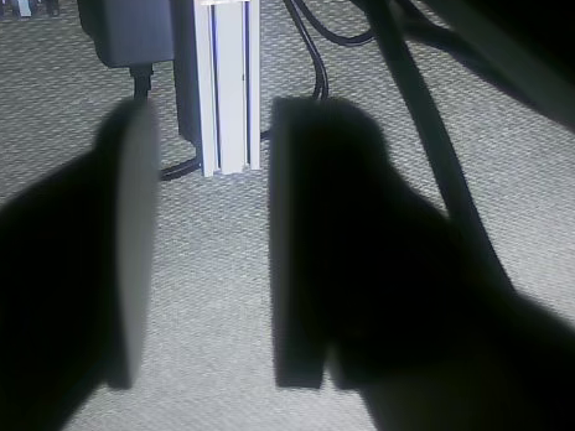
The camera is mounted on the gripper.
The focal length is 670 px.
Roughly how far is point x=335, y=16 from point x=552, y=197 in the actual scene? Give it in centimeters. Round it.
Approximately 41 cm
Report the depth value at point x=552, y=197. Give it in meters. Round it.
Approximately 0.89 m
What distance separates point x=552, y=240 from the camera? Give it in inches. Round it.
Approximately 37 in
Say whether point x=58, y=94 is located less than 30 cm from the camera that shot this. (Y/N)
N
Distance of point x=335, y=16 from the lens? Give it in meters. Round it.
Approximately 0.65 m
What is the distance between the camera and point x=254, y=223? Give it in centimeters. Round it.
Approximately 79 cm
